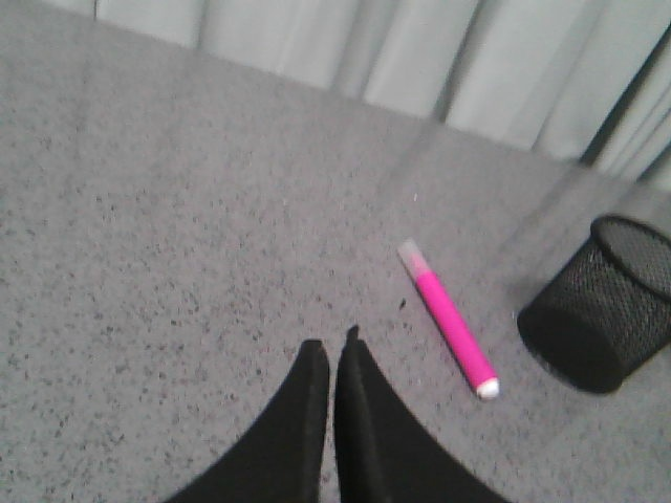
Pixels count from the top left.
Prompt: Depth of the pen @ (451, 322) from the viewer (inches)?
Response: I'd say 13 inches.

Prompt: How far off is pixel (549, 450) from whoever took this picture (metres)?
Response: It's 0.30 metres away.

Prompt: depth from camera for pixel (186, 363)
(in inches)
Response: It's 11 inches away.

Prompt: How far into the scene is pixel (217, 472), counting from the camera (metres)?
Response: Pixel (217, 472) sits about 0.07 metres away.

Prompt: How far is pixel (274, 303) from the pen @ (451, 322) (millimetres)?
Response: Approximately 117 millimetres.

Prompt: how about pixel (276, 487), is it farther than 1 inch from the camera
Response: yes

